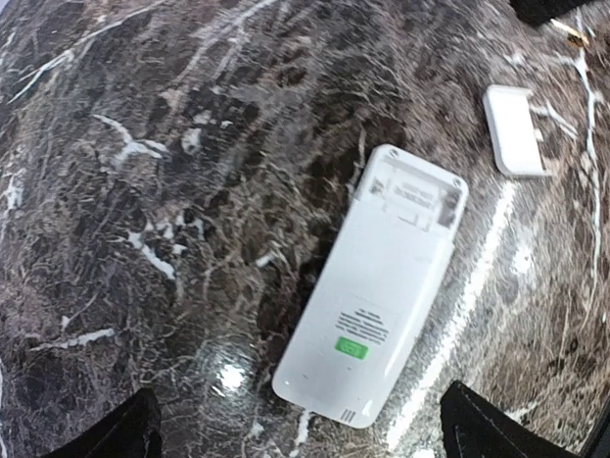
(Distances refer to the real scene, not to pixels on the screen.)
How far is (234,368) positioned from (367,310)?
78 mm

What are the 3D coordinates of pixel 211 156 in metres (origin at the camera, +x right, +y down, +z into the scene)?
(-0.052, -0.041, 0.182)

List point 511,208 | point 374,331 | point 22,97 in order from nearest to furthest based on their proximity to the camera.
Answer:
point 374,331 → point 511,208 → point 22,97

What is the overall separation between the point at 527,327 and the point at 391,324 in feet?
0.297

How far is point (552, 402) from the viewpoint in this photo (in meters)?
0.151

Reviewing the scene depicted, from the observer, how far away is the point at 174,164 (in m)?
0.183

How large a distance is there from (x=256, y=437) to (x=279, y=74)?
0.690 ft

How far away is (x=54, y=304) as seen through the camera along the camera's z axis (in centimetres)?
17.6

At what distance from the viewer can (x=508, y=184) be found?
0.171 meters

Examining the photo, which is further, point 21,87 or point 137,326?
point 21,87

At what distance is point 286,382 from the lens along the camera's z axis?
14.8cm

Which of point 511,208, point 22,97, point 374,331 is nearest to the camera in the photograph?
point 374,331

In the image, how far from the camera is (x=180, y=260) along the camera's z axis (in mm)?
175

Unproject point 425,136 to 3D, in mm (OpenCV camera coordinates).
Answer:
(68, -52, 177)

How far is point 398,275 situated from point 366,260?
0.64 inches

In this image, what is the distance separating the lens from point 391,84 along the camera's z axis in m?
0.182

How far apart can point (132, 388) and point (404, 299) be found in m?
0.163

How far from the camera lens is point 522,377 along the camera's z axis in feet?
0.511

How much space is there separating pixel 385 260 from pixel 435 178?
0.049 metres

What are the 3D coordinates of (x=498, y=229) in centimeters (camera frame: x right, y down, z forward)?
(10.9, 0.0, 16.8)

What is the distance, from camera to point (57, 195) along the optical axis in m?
0.186

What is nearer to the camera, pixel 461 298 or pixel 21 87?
pixel 461 298
